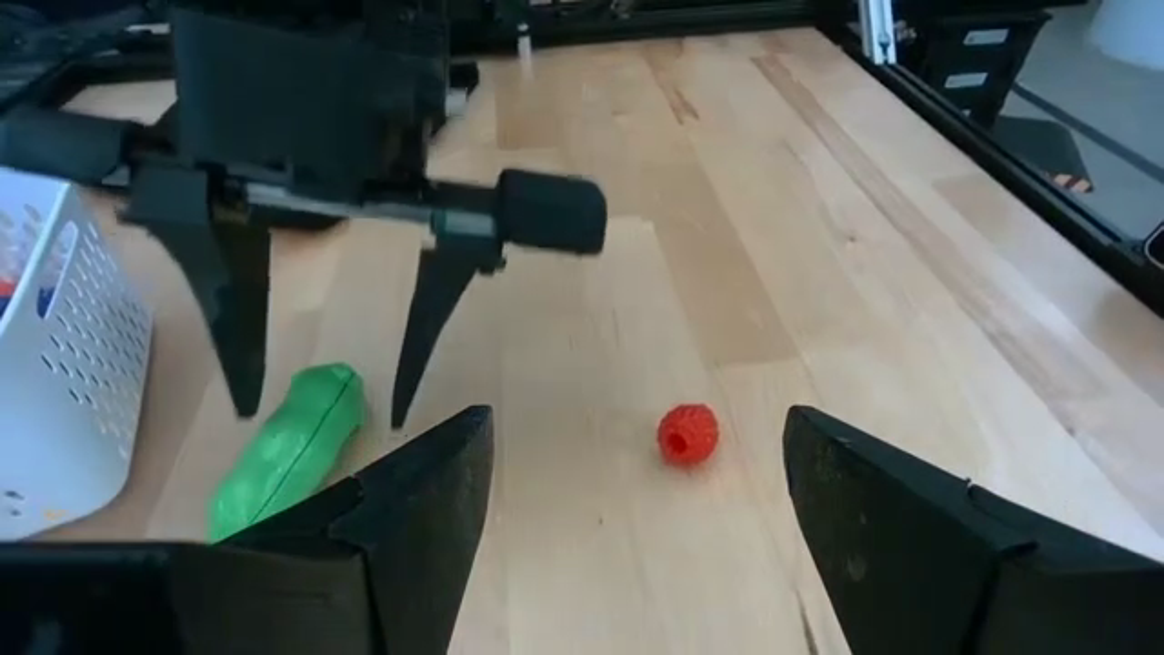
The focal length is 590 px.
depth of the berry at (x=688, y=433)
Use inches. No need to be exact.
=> 9
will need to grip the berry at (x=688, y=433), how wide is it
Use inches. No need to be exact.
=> 1
